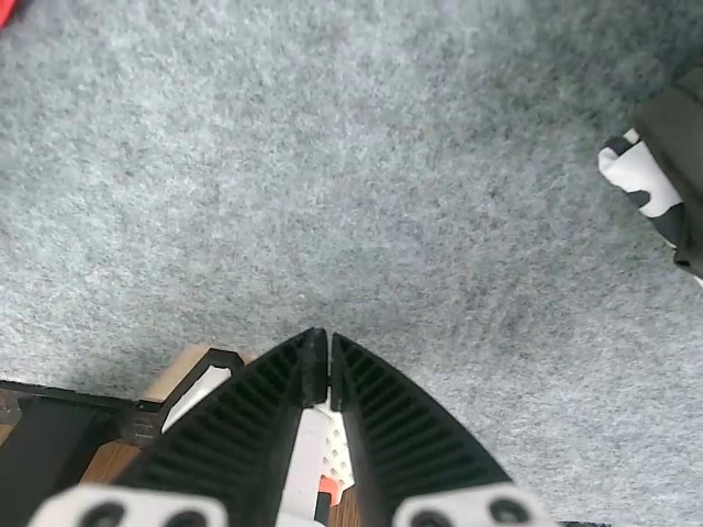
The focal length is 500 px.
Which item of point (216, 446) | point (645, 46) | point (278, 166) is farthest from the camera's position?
point (278, 166)

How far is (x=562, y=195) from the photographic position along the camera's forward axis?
17.1 centimetres

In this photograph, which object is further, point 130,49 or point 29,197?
point 29,197

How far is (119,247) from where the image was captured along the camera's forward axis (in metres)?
0.207

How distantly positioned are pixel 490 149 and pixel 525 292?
6.3 centimetres

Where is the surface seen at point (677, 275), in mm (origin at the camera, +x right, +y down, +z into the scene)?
(122, 5, 185)

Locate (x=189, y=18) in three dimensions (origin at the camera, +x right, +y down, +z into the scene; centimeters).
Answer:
(-4.7, -7.3, 15.0)

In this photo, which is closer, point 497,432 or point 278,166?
point 278,166

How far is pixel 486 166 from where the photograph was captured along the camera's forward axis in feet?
0.548

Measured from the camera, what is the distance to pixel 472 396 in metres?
0.237

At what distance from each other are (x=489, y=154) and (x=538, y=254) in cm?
4.6

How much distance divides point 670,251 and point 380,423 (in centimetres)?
14.1

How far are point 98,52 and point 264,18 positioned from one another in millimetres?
56

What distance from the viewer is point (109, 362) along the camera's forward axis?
0.253 meters

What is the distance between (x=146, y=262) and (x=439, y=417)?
0.156m

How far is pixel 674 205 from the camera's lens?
15.1 cm

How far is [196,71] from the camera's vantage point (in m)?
0.160

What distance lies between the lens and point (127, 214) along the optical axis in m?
0.196

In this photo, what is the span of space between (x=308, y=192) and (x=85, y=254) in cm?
10.4

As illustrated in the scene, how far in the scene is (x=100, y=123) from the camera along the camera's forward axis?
174 millimetres

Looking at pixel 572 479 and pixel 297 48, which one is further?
pixel 572 479

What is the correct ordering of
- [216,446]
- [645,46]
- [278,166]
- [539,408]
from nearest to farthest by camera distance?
[216,446] < [645,46] < [278,166] < [539,408]

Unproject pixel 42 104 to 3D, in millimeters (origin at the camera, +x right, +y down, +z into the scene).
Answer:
(-105, -54, 172)
